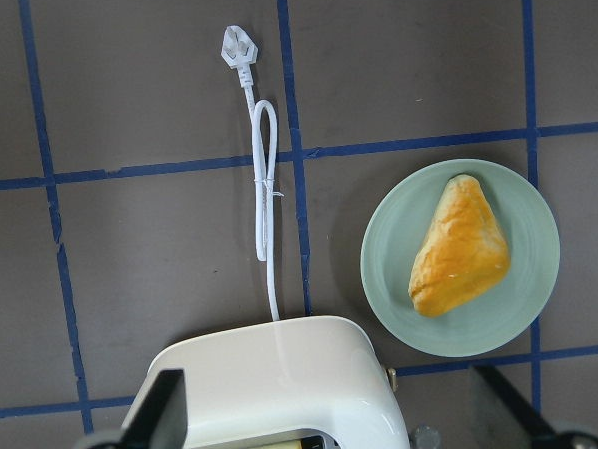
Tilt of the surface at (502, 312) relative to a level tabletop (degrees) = 23
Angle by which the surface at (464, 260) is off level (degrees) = 8
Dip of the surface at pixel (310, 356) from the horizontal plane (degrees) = 89
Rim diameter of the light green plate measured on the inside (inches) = 7.5
